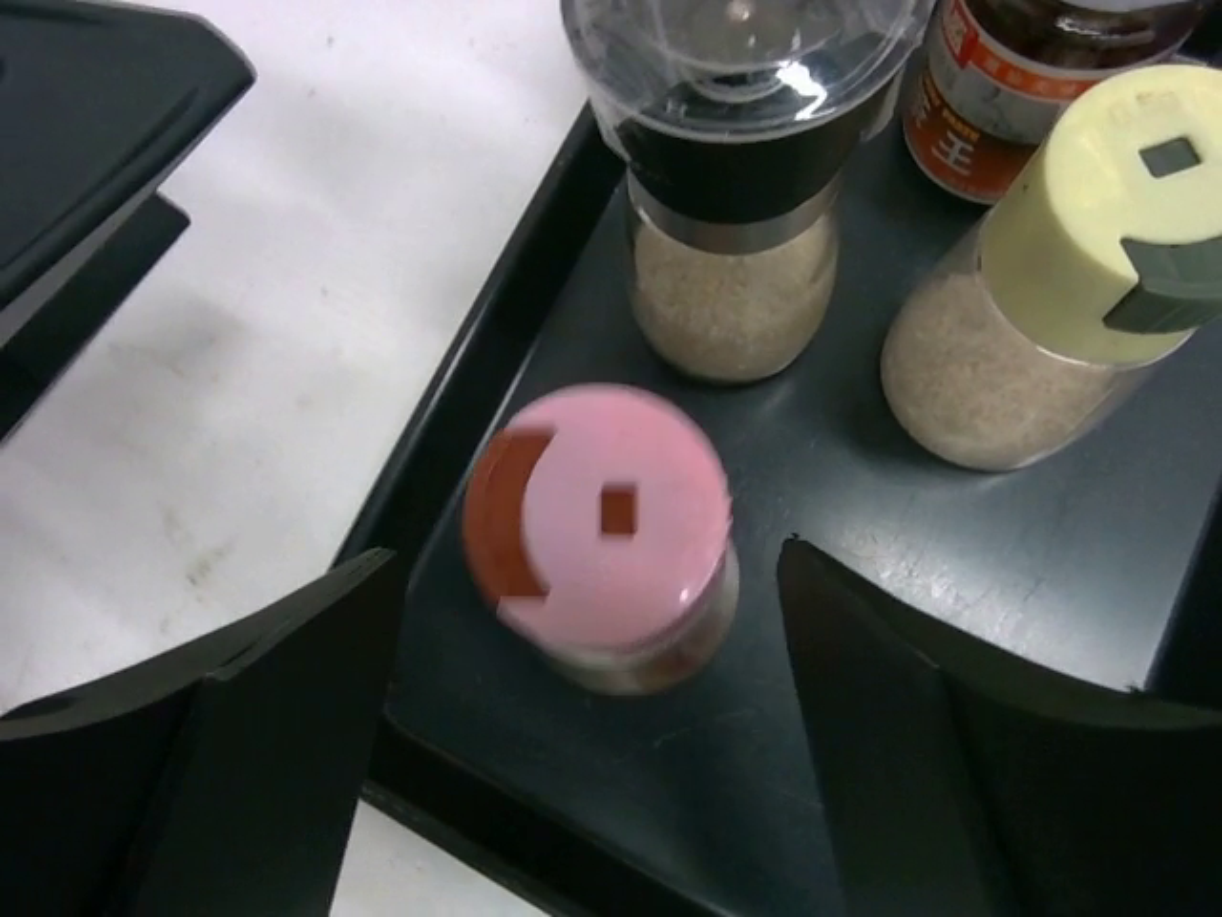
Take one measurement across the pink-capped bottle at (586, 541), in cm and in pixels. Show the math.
Actual size ≈ 4.6 cm
Opposite edges: (466, 555), (728, 526)
Size in pixels = √((728 − 466)² + (555 − 526)²) = 264 px
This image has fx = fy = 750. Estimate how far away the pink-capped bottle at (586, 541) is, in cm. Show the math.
Depth = focal length × actual size ÷ size in pixels = 750 × 4.6 ÷ 264 = 13.1 cm
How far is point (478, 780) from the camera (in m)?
0.225
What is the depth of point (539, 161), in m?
0.273
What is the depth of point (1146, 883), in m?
0.054
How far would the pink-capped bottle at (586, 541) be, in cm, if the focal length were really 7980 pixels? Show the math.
Depth = focal length × actual size ÷ size in pixels = 7980 × 4.6 ÷ 264 = 139.0 cm
